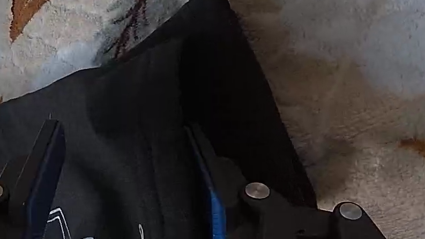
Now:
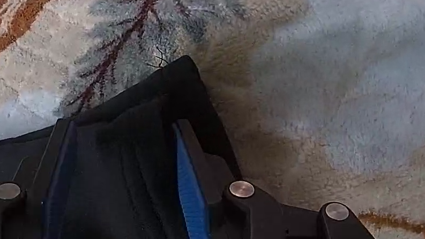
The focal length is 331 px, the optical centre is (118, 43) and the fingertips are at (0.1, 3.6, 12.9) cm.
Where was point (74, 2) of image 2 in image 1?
out of view
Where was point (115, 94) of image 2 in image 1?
[148, 34]
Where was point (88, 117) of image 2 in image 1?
[116, 63]
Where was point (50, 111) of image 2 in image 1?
[88, 61]
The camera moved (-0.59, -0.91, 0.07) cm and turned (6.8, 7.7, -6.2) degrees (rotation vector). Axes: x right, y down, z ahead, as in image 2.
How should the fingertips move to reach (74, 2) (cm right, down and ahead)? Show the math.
In image 1: out of view, so can't triangulate
Estimated depth ≈ 19.1 cm
Right of the camera = (x − centre x) × depth / focal length = (74 − 118) × 19.1 / 331 = -2.5 cm
Down from the camera = (y − centre y) × depth / focal length = (2 − 43) × 19.1 / 331 = -2.4 cm
Offset = (right, down, depth) − fingertips = (-2.5, -2.4, 19.1) − (0.1, 3.6, 12.9) = (-2.6, -6.0, 6.2) cm
Would closing now pinch that exact spot? no
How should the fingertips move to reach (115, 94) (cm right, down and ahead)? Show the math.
In image 1: (148, 34)
Lens distortion: small
Without the rotation = (148, 34) rotated by (-6.8, -7.7, 6.2) degrees = (102, 74)
Disparity in y = 74 − 94 = -20 px
Pixels from centre = 74 − 43 = 31 px
Depth = (focal length × move down − pixels from centre × move ahead) / disparity = (331 × (-0.91) − 31 × 0.07) / (-20) = (-301.21 − 2.17) / (-20) = -303.38 / (-20) = 15.2 cm
Right of the camera = (x − centre x) × depth / focal length = (115 − 118) × 15.2 / 331 = -0.1 cm
Down from the camera = (y − centre y) × depth / focal length = (94 − 43) × 15.2 / 331 = 2.3 cm
Offset = (right, down, depth) − fingertips = (-0.1, 2.3, 15.2) − (0.1, 3.6, 12.9) = (-0.2, -1.3, 2.3) cm
Would closing now pinch that exact spot? no
